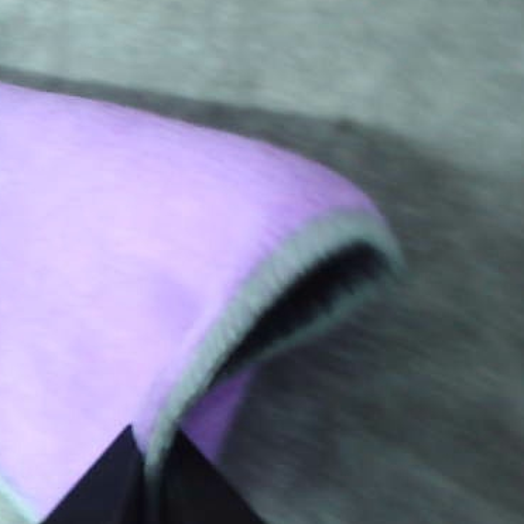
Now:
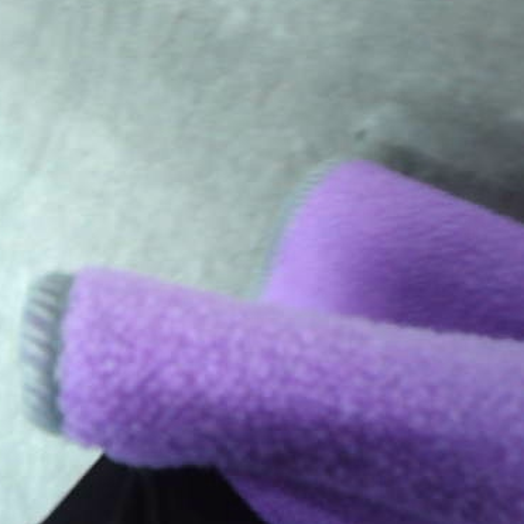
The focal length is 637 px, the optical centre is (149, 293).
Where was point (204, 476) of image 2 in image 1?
on the gripper
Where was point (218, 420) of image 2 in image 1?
moved
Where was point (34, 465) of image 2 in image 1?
out of view
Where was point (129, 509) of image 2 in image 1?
on the gripper
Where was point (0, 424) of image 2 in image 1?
out of view
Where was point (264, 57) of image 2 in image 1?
out of view
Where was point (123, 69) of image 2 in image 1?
out of view
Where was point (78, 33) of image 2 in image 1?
out of view
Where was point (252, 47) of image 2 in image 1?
out of view
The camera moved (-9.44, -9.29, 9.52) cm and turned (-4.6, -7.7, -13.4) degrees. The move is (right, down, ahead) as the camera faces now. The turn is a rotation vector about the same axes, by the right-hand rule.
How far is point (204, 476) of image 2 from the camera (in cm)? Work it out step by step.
In image 1: it moves with the camera, so can't triangulate
Estimated depth: about 10.2 cm
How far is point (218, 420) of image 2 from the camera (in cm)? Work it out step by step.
In image 1: it moved, so can't triangulate
Estimated depth: about 8.2 cm
